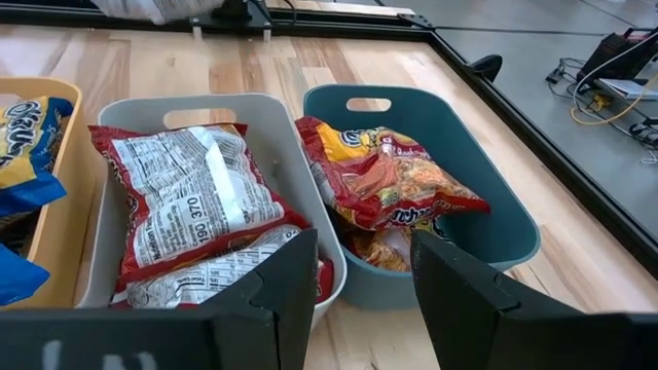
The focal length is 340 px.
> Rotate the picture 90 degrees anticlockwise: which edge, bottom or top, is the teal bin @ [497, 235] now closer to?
top
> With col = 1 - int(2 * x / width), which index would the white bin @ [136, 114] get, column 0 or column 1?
column 1
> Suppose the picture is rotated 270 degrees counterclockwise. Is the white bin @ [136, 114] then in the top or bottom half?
top
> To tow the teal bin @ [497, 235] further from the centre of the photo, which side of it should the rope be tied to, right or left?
right
